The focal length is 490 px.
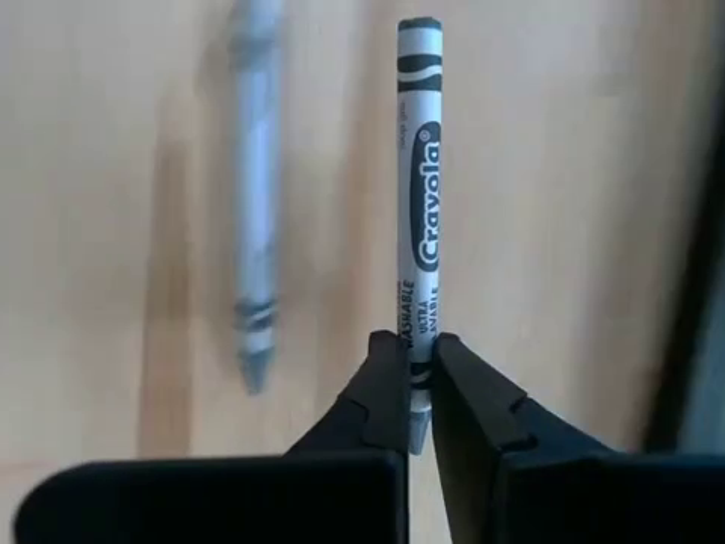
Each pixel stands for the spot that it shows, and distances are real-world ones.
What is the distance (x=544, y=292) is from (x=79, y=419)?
0.126 metres

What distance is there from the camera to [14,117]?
112mm

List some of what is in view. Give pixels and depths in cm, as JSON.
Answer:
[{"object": "grey crayon", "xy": [419, 182], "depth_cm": 8.8}]

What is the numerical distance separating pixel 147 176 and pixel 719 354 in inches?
6.18

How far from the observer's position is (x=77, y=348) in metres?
0.122

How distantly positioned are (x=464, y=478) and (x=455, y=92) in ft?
0.305

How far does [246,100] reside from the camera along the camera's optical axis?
0.379 feet

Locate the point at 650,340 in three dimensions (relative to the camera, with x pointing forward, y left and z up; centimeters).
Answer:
(14.3, -8.6, -2.0)

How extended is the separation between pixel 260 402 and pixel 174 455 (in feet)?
0.085

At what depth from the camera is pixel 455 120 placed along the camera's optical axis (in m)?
0.126

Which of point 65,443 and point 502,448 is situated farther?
point 65,443

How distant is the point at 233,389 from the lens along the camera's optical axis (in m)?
0.128

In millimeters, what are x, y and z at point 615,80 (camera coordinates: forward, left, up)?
(130, -68, 52)

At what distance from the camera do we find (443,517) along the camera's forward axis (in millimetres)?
143

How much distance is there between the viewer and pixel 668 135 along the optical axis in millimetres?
134

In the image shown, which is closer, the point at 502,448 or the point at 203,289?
the point at 502,448

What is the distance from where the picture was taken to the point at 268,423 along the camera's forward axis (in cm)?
13.1
